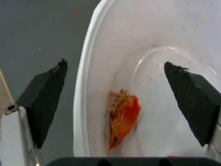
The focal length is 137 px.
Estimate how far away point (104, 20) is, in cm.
12.4
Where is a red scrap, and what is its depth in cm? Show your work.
Pixel: (123, 116)
Endpoints: (109, 119), (137, 119)
Size in pixels = 137 - 109 = 28 px
Real size ~ 3.2 cm
Depth = focal length * real size / size in pixels = 137 * 3.2 / 28 = 15.7 cm
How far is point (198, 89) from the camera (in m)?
0.091
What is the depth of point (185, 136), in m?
0.163
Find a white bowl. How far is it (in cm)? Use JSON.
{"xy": [168, 23], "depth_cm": 18.2}
